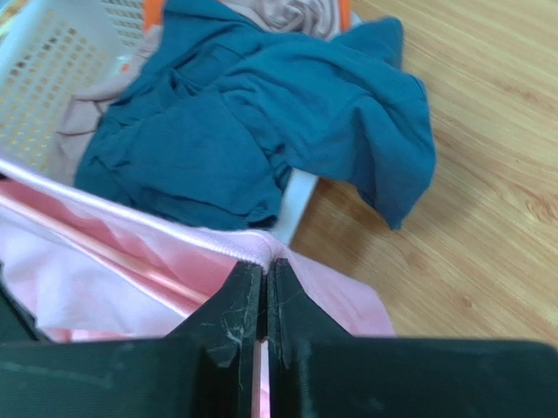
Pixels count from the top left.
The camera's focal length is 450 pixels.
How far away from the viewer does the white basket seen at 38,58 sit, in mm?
465 mm
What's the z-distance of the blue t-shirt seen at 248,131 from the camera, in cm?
36.4 cm
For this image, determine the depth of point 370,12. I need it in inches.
18.7 in
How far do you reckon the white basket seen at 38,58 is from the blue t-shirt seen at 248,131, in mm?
265 mm
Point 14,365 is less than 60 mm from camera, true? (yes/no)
yes
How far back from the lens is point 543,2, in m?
0.430 m
